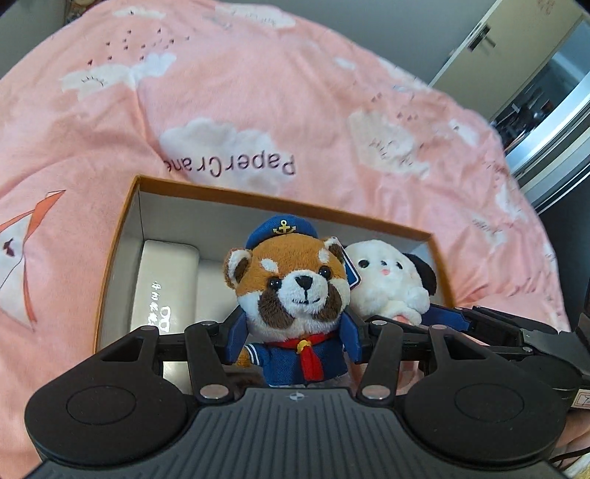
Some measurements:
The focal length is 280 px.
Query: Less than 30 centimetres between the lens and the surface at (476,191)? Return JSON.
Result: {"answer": false}
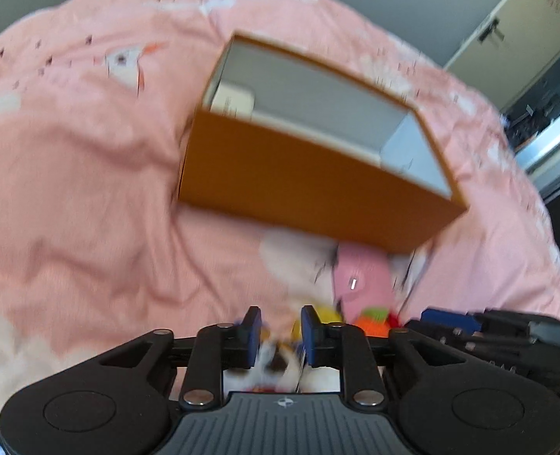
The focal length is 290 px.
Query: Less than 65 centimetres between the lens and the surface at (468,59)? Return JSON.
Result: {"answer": false}
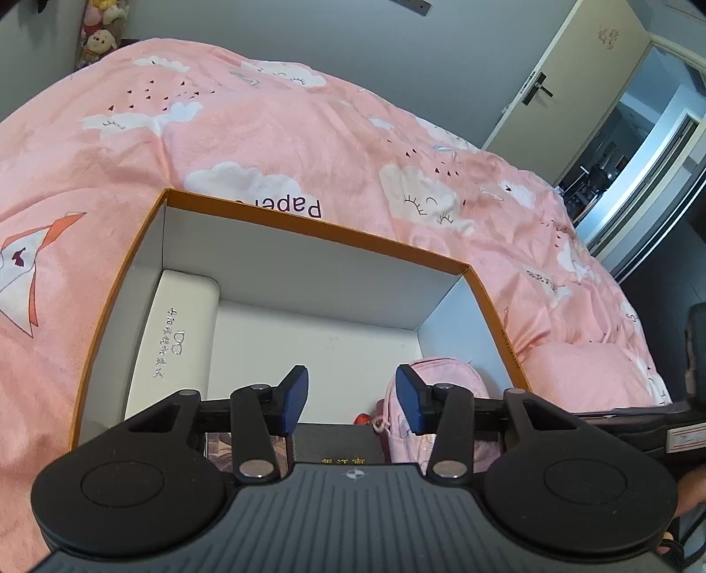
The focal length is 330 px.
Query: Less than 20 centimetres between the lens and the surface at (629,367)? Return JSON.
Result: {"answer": false}
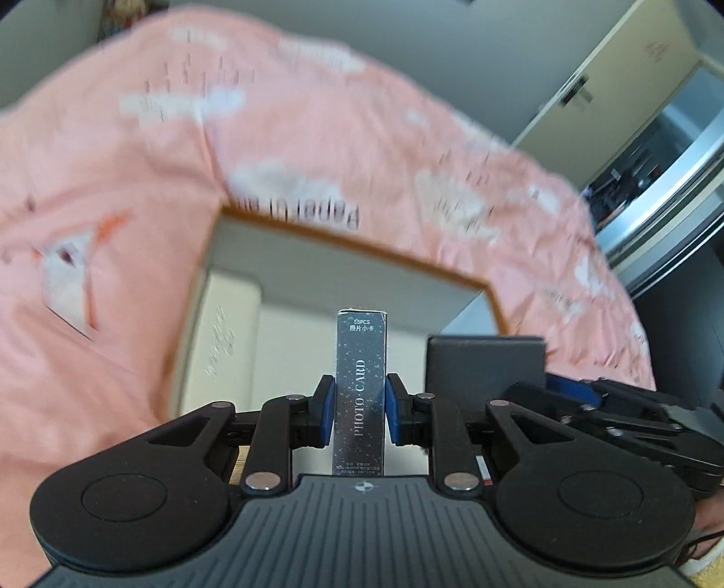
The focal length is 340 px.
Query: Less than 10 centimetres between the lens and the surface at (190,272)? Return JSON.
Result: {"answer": false}
